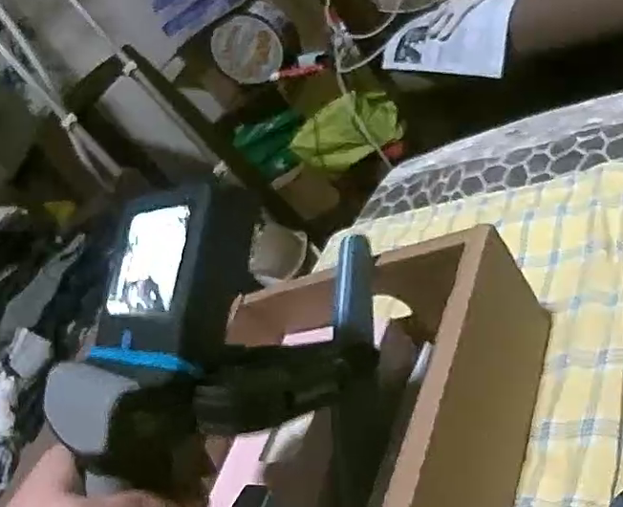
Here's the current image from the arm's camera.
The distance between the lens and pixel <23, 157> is 135 centimeters.
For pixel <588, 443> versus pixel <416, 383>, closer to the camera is pixel <588, 443>.
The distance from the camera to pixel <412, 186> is 62 centimeters.
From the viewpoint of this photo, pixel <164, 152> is 176 centimeters away.
